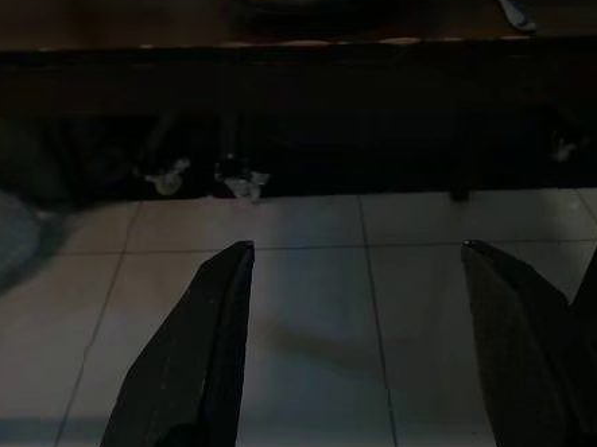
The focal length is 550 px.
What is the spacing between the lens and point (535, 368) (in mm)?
79

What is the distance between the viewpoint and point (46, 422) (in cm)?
98.1

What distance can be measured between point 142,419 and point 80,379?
1082 millimetres

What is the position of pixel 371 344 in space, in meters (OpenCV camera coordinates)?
(0.142, 0.233, 1.076)

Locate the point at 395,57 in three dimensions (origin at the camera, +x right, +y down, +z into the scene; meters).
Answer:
(0.076, -0.130, 0.418)

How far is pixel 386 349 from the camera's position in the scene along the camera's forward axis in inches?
41.96

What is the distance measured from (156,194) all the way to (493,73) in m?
1.15

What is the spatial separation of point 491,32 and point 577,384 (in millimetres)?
404

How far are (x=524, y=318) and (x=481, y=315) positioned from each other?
0.02 meters

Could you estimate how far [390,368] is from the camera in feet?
3.38

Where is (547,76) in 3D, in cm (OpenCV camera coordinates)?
(20.0, -11.8, 42.9)

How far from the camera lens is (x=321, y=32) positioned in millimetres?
428

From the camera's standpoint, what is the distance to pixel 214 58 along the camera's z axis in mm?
423

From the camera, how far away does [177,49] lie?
422mm

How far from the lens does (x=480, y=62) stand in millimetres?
421

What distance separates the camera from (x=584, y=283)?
71.4 centimetres

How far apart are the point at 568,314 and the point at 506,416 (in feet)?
0.06
